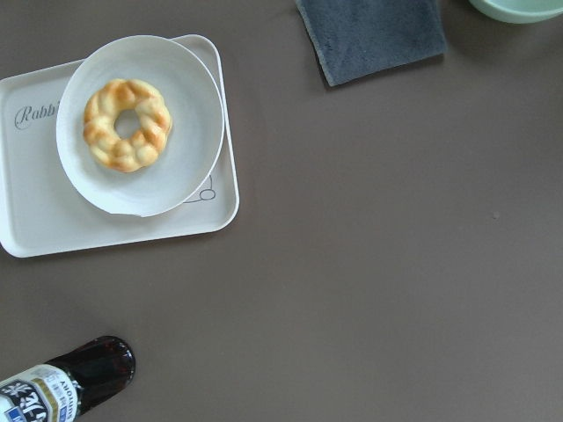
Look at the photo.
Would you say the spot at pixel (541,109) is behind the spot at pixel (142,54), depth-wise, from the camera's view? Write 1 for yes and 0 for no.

0

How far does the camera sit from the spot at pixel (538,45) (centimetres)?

about 39.7cm

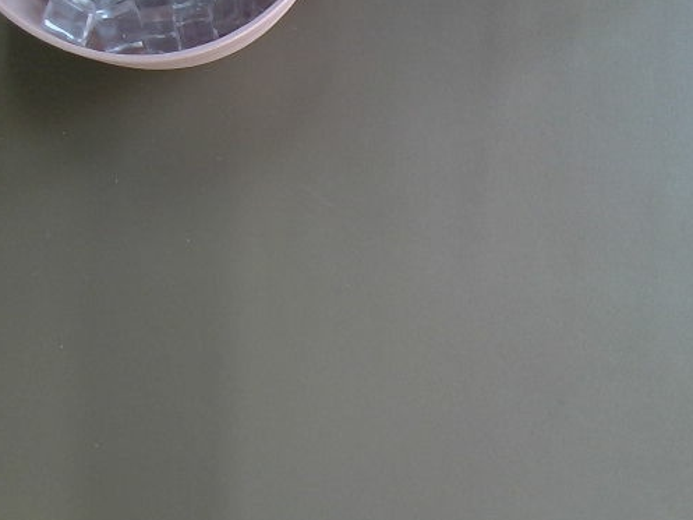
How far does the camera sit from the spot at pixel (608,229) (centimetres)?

about 41.6cm

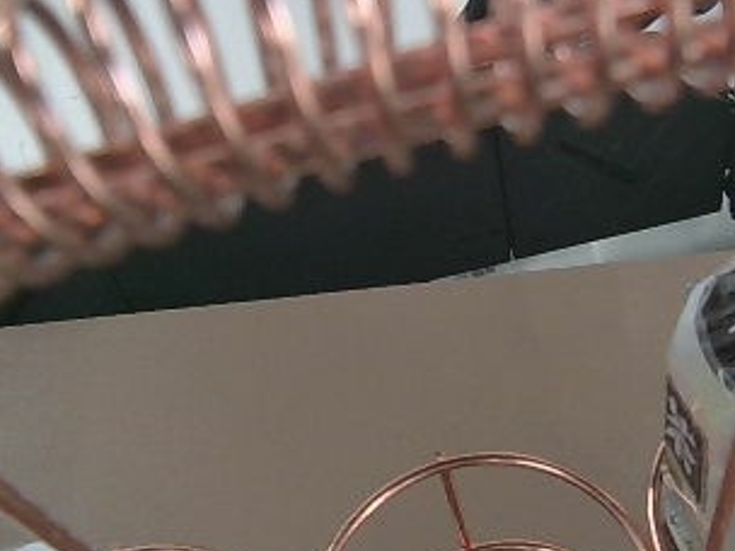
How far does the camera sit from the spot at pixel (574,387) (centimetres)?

about 42.2cm

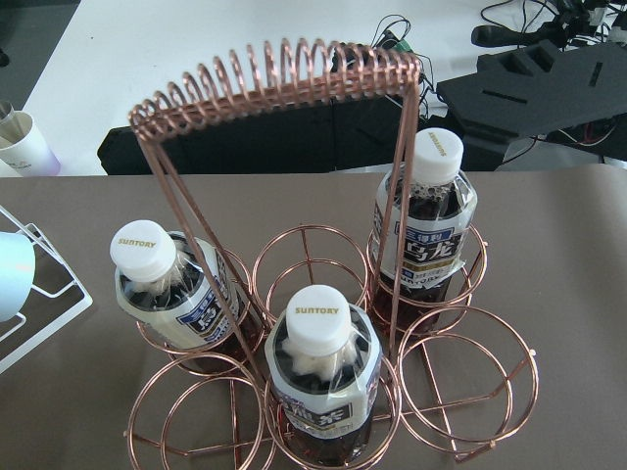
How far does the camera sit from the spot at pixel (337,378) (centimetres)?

about 22.6cm

